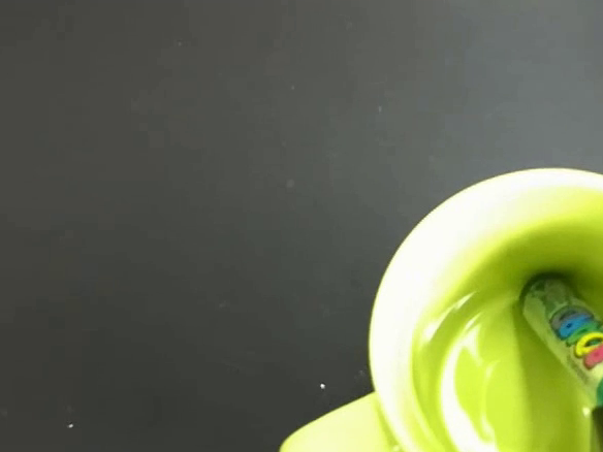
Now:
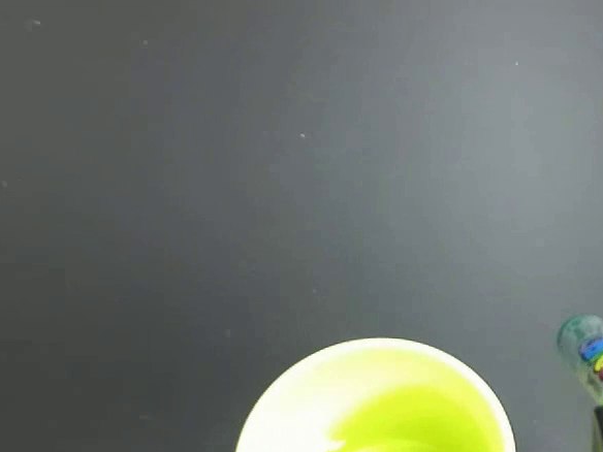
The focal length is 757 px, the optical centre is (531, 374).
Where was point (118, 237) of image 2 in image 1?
[122, 82]
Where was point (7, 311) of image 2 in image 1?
[22, 201]
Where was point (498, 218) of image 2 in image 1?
out of view
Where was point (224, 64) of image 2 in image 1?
out of view
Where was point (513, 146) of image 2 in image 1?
out of view
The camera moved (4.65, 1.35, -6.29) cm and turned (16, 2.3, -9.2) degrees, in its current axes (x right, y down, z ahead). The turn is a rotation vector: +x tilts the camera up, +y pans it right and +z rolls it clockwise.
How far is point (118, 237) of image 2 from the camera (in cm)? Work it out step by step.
Same point in image 1: (122, 82)
Lens distortion: small
Without the rotation = (122, 82) rotated by (-16, -2.3, 9.2) degrees = (148, 243)
Shift in x = 148 - 118 = 30 px
Pixels from centre = 148 - 531 = -383 px
Depth = (focal length * move right - pixels from centre * move ahead) / shift = (757 * 4.65 - (-383) * (-6.29)) / 30 = (3520.05 - 2409.07) / 30 = 1110.98 / 30 = 37.0 cm
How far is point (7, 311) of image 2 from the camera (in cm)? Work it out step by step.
Same point in image 1: (22, 201)
Lens distortion: small
Without the rotation = (22, 201) rotated by (-16, -2.3, 9.2) degrees = (15, 333)
Shift in y = 333 - 311 = 22 px
Pixels from centre = 333 - 374 = -41 px
Depth = (focal length * move down - pixels from centre * move ahead) / shift = (757 * 1.35 - (-41) * (-6.29)) / 22 = (1021.95 - 257.89) / 22 = 764.06 / 22 = 34.7 cm
